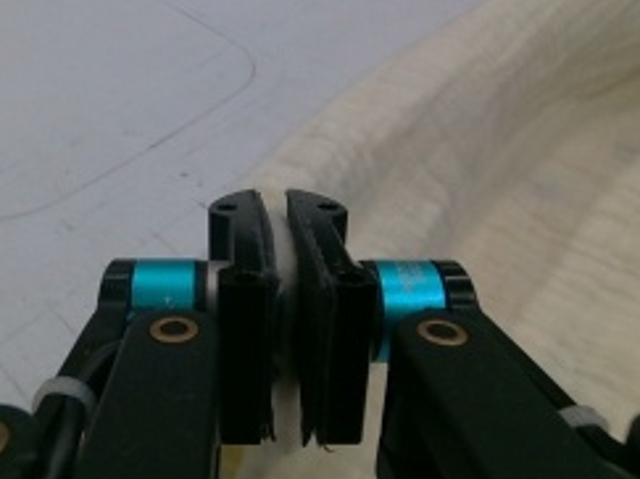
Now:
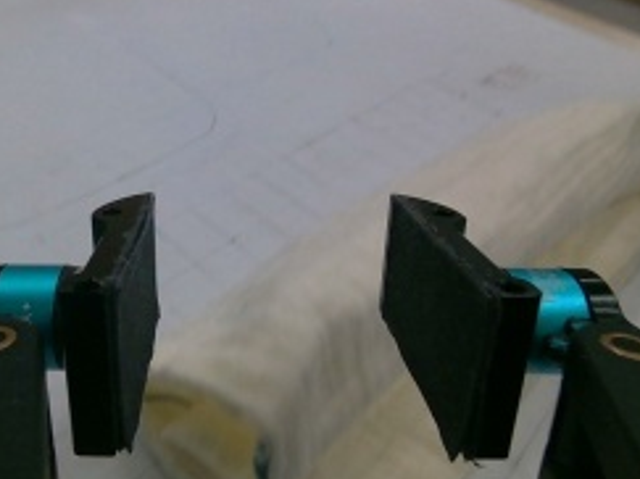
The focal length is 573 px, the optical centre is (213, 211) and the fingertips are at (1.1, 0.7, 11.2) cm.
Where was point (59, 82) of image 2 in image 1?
[70, 35]
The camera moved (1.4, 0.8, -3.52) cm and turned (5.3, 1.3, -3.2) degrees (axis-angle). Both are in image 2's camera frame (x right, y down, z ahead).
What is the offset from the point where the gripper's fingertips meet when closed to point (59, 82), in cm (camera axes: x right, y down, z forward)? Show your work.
Match in image 1: (70, 35)
Lens distortion: small
Without the rotation = (70, 35) rotated by (-5.3, -1.3, 3.2) degrees = (68, 83)
Disparity in x = 68 - 59 = 9 px, too small to triangulate
Estimated depth ≈ 29.5 cm
Right of the camera = (x - centre x) * depth / focal length = (59 - 213) * 29.5 / 573 = -7.9 cm
Down from the camera = (y - centre y) * depth / focal length = (82 - 211) * 29.5 / 573 = -6.6 cm
Offset = (right, down, depth) - fingertips = (-7.9, -6.6, 29.5) - (1.1, 0.7, 11.2) = (-9.0, -7.3, 18.3) cm
Between the fingers? no
